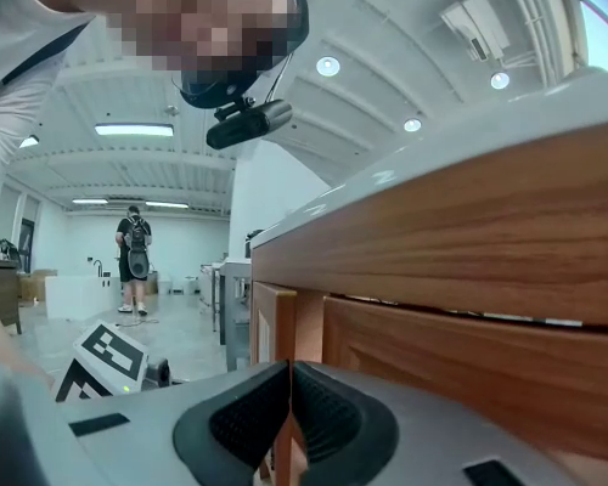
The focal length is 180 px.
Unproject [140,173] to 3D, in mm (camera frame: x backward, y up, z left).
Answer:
(-3326, 1776, 3750)

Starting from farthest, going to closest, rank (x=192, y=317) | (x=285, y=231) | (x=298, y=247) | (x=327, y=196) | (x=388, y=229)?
(x=192, y=317), (x=285, y=231), (x=298, y=247), (x=327, y=196), (x=388, y=229)

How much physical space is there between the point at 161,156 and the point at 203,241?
3.04 m

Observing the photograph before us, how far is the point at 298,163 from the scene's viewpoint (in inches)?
185.53

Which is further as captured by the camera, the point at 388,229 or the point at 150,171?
the point at 150,171

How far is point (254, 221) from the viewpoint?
3.78m

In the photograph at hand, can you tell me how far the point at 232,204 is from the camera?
9.919 ft

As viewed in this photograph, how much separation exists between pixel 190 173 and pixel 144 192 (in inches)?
65.38

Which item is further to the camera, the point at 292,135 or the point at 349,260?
the point at 292,135

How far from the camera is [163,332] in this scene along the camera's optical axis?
1670 millimetres

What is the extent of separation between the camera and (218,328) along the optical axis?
81.42 inches

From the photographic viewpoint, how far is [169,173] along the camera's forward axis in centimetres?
362.2

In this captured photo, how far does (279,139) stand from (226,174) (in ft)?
13.75

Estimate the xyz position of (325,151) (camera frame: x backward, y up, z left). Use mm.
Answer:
(-8130, 4198, -992)

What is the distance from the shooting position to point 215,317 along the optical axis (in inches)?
92.87

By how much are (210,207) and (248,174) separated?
2722mm

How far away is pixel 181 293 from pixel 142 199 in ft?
10.16

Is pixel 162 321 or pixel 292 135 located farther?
pixel 292 135

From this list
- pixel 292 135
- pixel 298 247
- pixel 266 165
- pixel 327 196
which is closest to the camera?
pixel 327 196

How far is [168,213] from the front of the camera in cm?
491.1

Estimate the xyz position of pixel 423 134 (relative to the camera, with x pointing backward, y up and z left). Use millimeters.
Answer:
(-5809, 4086, -4384)

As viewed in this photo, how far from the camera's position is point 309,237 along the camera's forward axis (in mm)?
211

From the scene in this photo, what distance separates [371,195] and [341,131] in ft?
27.06
